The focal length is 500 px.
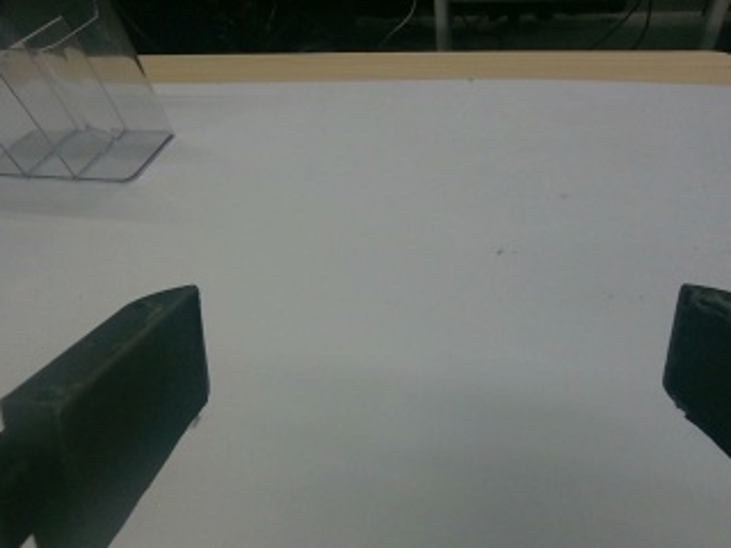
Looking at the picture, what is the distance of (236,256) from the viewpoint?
25.3 cm

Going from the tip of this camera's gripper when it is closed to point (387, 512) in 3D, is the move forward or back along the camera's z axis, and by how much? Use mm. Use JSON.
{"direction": "forward", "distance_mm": 49}

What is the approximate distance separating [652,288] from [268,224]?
0.609 ft

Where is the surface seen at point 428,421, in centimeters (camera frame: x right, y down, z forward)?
(2.3, 5.3, 17.9)

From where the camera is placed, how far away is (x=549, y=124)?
0.947 feet

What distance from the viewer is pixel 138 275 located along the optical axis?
255mm

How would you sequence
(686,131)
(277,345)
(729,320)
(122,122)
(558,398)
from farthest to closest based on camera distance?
(122,122) → (686,131) → (277,345) → (558,398) → (729,320)

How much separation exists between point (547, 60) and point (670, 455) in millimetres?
328

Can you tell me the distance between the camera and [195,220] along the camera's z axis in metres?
0.279

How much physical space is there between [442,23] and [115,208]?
4.573ft

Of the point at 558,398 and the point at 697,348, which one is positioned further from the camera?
the point at 558,398

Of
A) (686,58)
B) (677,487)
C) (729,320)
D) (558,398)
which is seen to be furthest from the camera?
(686,58)

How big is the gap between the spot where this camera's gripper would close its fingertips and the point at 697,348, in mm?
53

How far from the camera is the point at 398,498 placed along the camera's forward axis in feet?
0.534

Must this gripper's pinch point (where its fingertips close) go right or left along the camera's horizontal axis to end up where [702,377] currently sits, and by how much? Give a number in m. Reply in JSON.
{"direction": "right", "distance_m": 0.042}

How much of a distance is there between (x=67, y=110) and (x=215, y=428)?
0.754ft

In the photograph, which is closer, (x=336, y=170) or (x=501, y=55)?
(x=336, y=170)

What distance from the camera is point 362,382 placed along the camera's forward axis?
0.194m

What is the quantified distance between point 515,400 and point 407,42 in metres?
1.696

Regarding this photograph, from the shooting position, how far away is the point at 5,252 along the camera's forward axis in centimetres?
28.6

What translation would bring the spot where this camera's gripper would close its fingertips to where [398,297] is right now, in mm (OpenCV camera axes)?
(1, 2, 107)

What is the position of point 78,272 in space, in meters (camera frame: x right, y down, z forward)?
(-0.149, -0.001, 0.264)

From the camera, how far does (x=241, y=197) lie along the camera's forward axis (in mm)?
286

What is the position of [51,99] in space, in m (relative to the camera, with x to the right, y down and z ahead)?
(-0.184, -0.103, 0.297)

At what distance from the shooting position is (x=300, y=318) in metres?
0.220

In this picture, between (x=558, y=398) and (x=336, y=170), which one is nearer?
(x=558, y=398)
